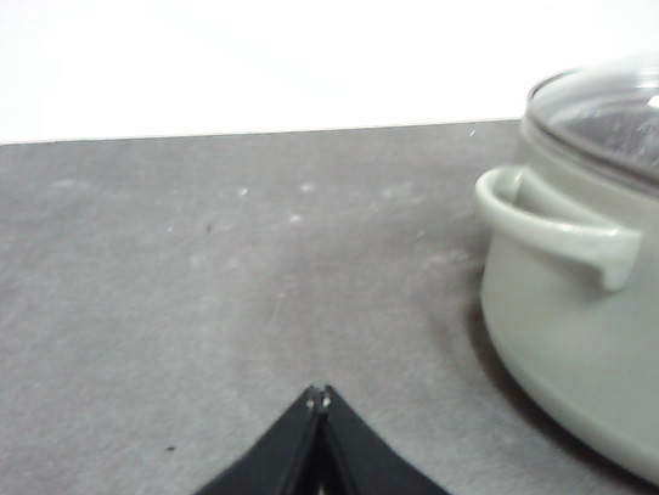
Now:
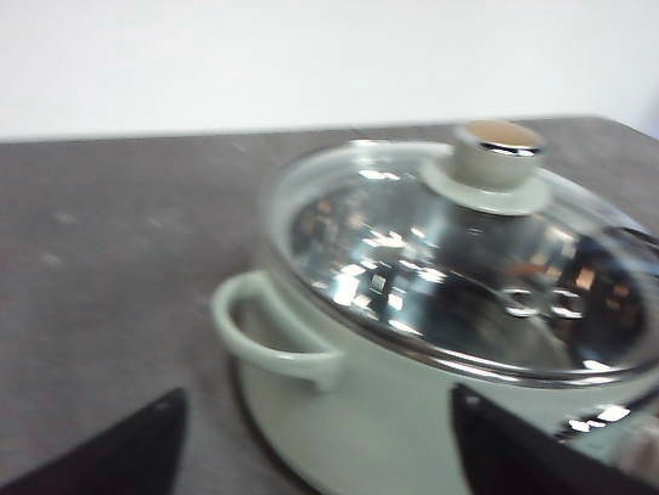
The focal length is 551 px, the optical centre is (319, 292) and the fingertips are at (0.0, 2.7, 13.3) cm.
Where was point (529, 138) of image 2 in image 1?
out of view
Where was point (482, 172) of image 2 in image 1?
out of view
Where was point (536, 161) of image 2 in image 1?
out of view
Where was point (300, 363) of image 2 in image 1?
[585, 238]
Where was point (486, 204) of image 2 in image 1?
out of view
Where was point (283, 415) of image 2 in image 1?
[544, 336]
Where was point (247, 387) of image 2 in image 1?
[493, 318]
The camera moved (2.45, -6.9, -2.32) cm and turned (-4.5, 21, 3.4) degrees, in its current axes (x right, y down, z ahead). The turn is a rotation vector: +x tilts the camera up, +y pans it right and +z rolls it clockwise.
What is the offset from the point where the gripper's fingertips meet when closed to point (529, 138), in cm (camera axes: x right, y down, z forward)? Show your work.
In image 1: out of view, so can't triangulate
Estimated depth ≈ 28.0 cm
Right of the camera = (x − centre x) × depth / focal length = (529 − 319) × 28.0 / 551 = 10.7 cm
Down from the camera = (y − centre y) × depth / focal length = (138 − 292) × 28.0 / 551 = -7.8 cm
From the fingertips = (right, down, depth) − fingertips = (10.7, -7.8, 28.0) − (0.0, 2.7, 13.3) = (10.7, -10.5, 14.7) cm
If I closed now, would that point be between the fingertips? no
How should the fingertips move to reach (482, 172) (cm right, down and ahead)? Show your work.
In image 1: out of view, so can't triangulate
Estimated depth ≈ 27.9 cm
Right of the camera = (x − centre x) × depth / focal length = (482 − 319) × 27.9 / 551 = 8.3 cm
Down from the camera = (y − centre y) × depth / focal length = (172 − 292) × 27.9 / 551 = -6.1 cm
From the fingertips = (right, down, depth) − fingertips = (8.3, -6.1, 27.9) − (0.0, 2.7, 13.3) = (8.3, -8.8, 14.6) cm
If I closed now, would that point be between the fingertips? no
